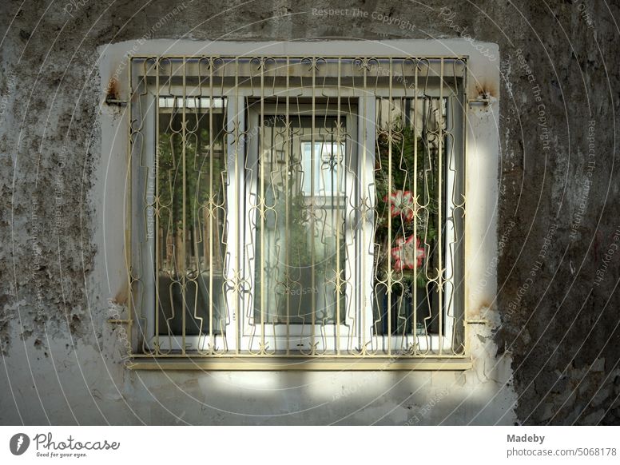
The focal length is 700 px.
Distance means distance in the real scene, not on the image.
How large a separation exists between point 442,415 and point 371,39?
219cm

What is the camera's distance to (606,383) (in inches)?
163

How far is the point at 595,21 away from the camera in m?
4.16

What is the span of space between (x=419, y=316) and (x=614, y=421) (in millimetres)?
1329

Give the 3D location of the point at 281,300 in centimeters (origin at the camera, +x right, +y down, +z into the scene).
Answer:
(-16, 40, 408)

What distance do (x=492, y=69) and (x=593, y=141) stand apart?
74cm

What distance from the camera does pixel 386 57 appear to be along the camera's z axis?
13.0ft

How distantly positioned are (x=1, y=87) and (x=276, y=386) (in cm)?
230

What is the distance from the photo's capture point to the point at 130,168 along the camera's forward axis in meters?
3.99

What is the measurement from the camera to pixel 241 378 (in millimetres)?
4002

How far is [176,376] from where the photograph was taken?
157 inches

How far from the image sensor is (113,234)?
13.1 feet

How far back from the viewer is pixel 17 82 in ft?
13.1

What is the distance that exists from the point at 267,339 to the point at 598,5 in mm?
2798

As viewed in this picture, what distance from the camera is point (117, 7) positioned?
13.2ft

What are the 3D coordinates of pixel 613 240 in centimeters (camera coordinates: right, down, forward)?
(180, 5, 416)

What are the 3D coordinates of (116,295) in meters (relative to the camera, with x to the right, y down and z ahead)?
(-1.10, 0.36, 3.99)

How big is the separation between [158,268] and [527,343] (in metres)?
2.17
